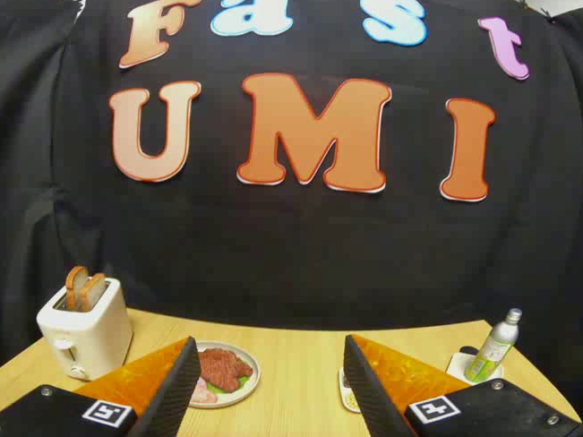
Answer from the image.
1. Compute the depth of the point at <142, 281> in camera coordinates. Round it.
80 centimeters
2. Report the depth value at the point at <270, 81>. Round it.
65 centimeters
3. Find the distance between the point at <47, 167> and the camera. Round it.
67 centimeters
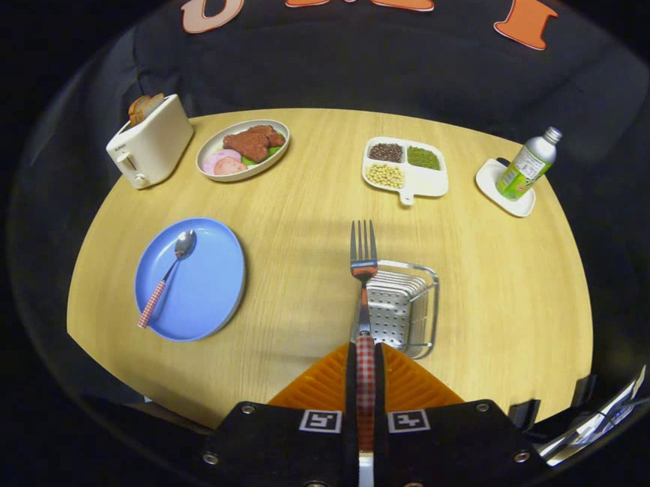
4. Compute the depth of the point at <446, 288> in camera coordinates. Round it.
30 centimeters
5. Report the depth value at the point at <306, 407>. Round it.
7 centimeters
6. Find the distance between the point at <179, 141> and the camera. Round it.
46 centimeters
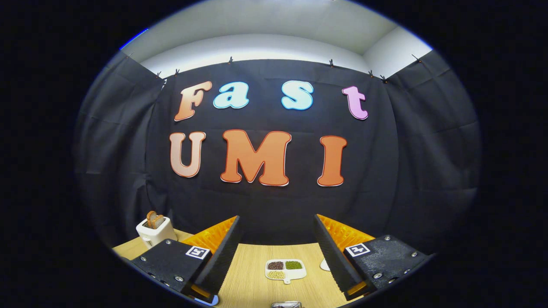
7. Compute the depth of the point at <246, 163> in camera coordinates. Round it.
72 centimeters
8. Report the depth value at the point at <362, 177>. Round it.
71 centimeters
9. Find the distance between the point at <229, 92> and the camera. Round it.
78 centimeters
